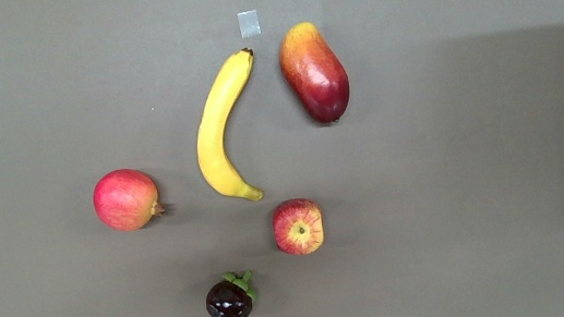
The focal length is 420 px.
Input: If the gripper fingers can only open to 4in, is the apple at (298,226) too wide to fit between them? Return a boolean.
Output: false
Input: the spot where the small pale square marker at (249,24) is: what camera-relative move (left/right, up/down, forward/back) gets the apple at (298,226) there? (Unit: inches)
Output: 2.3in to the left / 9.8in up / 0.5in forward
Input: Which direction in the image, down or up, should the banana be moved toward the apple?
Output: down
